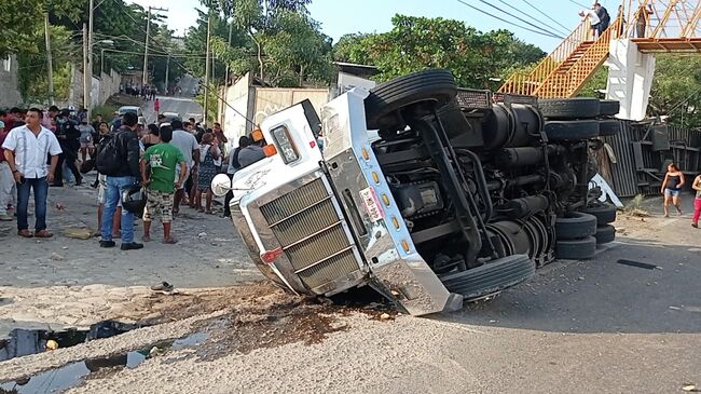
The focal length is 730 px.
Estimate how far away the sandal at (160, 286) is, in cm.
706.1
